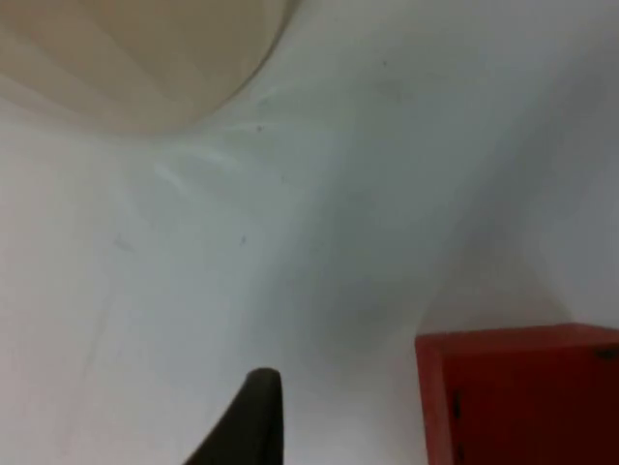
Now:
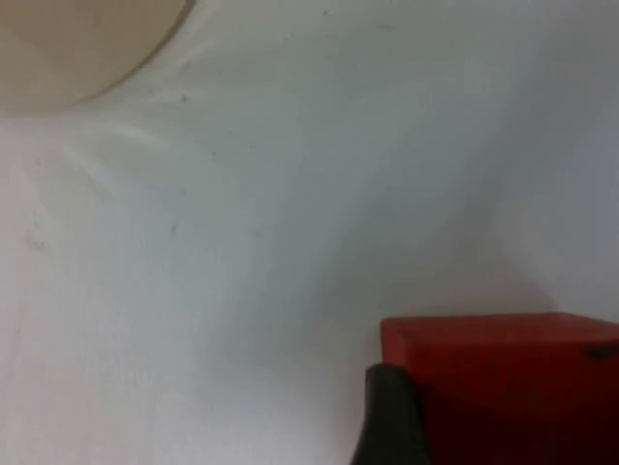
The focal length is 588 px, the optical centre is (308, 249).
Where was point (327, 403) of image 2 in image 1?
[365, 411]
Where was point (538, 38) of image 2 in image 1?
[575, 97]
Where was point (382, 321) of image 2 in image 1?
[416, 337]
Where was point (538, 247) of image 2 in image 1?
[565, 284]
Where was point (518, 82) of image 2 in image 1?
[555, 135]
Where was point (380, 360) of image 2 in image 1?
[415, 376]
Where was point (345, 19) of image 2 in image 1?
[403, 69]
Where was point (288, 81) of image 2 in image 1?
[349, 120]
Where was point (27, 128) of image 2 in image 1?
[116, 145]
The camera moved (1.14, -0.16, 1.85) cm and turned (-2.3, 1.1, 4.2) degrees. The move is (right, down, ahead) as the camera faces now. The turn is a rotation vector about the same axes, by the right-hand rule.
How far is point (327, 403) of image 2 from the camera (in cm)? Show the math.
In image 1: (365, 411)
Lens distortion: small
With the camera's turn undone = (365, 411) rotated by (2.3, -1.1, -4.2) degrees = (364, 381)
Shift in x = 364 - 327 = 37 px
Pixels from centre = 364 - 308 = 56 px
Depth = (focal length · move right - pixels from centre · move ahead) / shift = (588 · 1.14 - 56 · 1.85) / 37 = (670.32 - 103.6) / 37 = 566.72 / 37 = 15.3 cm
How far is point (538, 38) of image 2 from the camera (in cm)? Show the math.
In image 1: (575, 97)
Lens distortion: small
With the camera's turn undone = (575, 97) rotated by (2.3, -1.1, -4.2) degrees = (552, 54)
Shift in y = 54 - 38 = 16 px
Pixels from centre = 54 - 249 = -195 px
Depth = (focal length · move down - pixels from centre · move ahead) / shift = (588 · (-0.16) - (-195) · 1.85) / 16 = (-94.08 - (-360.75)) / 16 = 266.67 / 16 = 16.7 cm
